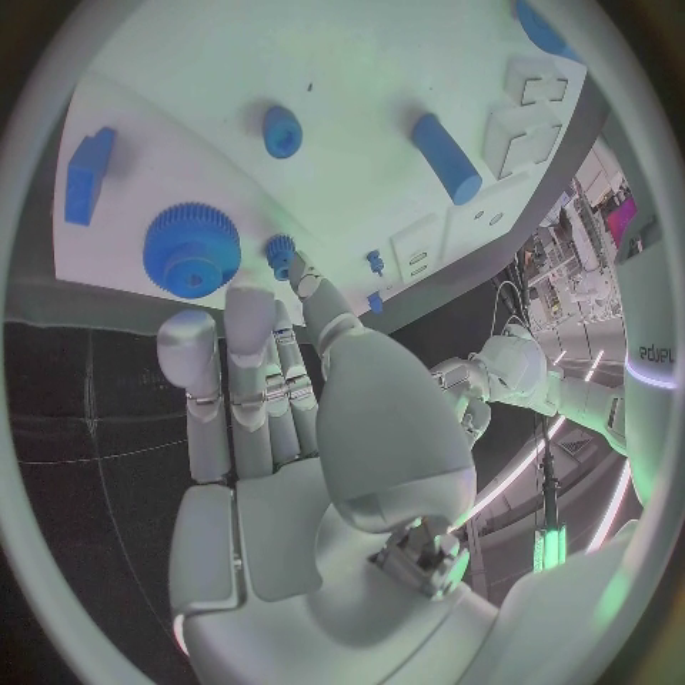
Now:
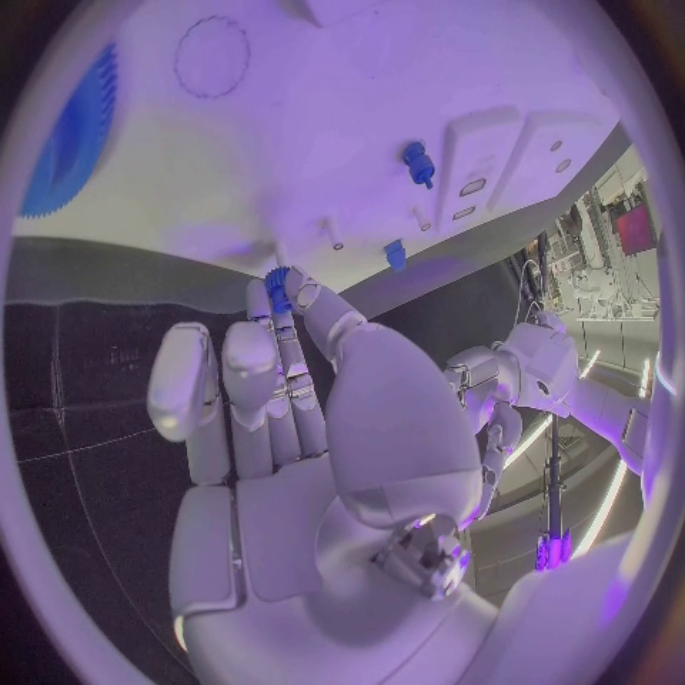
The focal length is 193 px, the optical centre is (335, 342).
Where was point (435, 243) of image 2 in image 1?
[404, 289]
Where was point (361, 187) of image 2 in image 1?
[345, 274]
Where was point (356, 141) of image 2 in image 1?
[340, 258]
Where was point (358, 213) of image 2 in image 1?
[345, 285]
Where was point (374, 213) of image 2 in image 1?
[354, 284]
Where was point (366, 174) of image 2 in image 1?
[347, 269]
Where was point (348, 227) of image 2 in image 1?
[339, 293]
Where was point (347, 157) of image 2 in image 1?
[336, 265]
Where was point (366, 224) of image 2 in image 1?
[350, 290]
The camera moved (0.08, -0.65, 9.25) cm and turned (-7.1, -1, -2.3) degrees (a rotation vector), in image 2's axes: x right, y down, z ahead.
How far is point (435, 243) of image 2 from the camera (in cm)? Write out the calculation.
Match in image 1: (404, 289)
Lens distortion: too large to triangulate
Depth ≈ 22.4 cm
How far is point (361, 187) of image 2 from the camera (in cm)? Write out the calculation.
Match in image 1: (345, 274)
Lens distortion: too large to triangulate
Depth ≈ 10.5 cm
